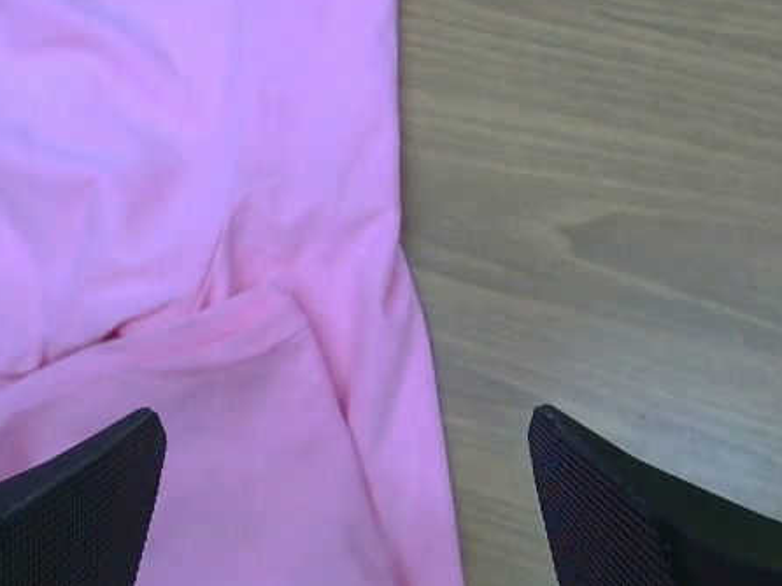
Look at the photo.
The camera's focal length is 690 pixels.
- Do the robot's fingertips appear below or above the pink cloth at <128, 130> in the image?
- below
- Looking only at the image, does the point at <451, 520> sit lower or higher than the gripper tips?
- lower
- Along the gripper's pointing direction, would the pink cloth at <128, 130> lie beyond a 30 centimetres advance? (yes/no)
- no
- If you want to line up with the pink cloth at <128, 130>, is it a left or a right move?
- left
